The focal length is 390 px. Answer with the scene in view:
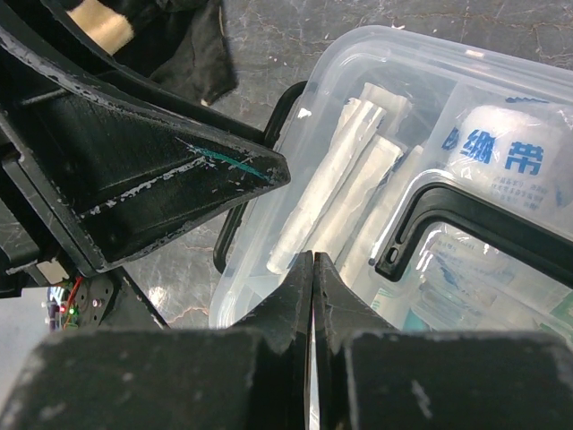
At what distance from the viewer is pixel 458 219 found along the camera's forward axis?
0.404 feet

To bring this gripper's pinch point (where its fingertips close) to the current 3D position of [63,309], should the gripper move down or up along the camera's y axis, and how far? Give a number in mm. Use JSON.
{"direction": "down", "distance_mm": 105}

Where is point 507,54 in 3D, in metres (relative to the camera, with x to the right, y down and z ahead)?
(0.143, -0.105, 0.239)

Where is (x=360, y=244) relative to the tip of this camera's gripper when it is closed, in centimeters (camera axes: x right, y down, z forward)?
(1.9, -0.6, 0.4)

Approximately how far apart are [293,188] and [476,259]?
0.273ft

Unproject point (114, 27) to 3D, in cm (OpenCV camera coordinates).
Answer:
(-16.4, -18.0, 38.4)

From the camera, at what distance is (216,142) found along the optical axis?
5.96 inches

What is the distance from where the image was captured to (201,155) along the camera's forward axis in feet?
0.500

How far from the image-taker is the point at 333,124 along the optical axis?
0.562 ft

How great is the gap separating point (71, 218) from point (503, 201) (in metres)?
0.144

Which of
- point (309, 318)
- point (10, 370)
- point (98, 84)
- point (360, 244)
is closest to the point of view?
point (309, 318)

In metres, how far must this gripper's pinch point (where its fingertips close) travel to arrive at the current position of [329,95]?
0.073

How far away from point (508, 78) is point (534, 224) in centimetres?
5.0

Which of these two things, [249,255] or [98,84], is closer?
[98,84]

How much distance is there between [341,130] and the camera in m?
0.163

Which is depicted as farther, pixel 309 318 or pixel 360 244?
pixel 360 244

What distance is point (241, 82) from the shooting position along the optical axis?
0.385m

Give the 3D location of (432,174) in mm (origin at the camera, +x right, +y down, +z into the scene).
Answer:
(52, -14, 133)

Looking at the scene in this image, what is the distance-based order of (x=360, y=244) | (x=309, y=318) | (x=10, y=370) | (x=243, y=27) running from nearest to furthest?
1. (x=309, y=318)
2. (x=360, y=244)
3. (x=243, y=27)
4. (x=10, y=370)

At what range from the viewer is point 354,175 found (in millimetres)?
155

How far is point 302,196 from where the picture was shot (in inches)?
6.68

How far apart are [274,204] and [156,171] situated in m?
0.053

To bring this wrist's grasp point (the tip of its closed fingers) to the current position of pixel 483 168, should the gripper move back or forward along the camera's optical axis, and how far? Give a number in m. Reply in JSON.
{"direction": "back", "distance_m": 0.027}

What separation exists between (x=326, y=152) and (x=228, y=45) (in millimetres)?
283

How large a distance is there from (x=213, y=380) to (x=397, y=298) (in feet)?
0.379

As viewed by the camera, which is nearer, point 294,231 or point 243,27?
point 294,231

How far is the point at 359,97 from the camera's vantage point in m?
0.164
